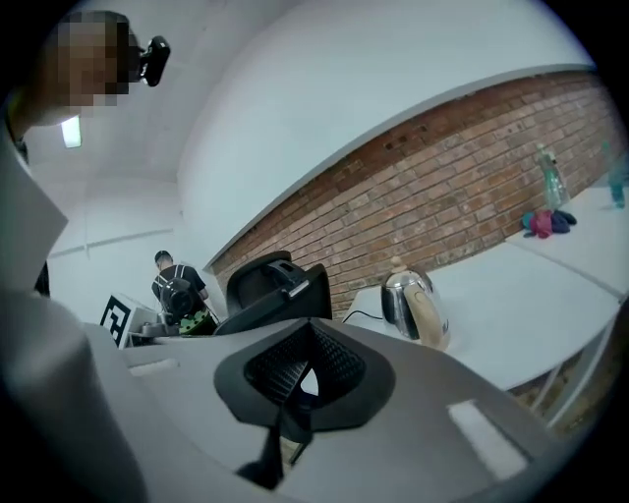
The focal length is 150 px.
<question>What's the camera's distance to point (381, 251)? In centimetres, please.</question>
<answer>73.0 centimetres</answer>
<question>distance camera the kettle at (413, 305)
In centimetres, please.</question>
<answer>22.4 centimetres</answer>
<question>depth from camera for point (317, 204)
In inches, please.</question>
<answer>34.4 inches</answer>
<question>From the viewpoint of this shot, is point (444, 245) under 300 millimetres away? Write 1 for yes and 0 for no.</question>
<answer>0</answer>
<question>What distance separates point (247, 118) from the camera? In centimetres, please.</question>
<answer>86.0 centimetres</answer>
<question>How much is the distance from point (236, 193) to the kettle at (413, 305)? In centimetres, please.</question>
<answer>122.8 centimetres</answer>
